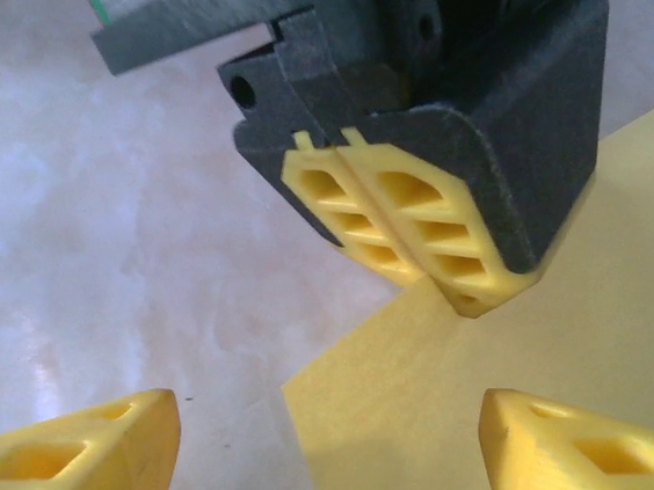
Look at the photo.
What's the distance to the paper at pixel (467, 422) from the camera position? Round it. 0.13m.
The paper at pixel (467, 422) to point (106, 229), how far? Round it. 0.12m.
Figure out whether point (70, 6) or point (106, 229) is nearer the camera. Point (106, 229).
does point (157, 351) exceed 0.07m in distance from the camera Yes.
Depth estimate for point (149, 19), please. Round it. 0.07m.
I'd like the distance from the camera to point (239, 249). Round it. 0.14m.
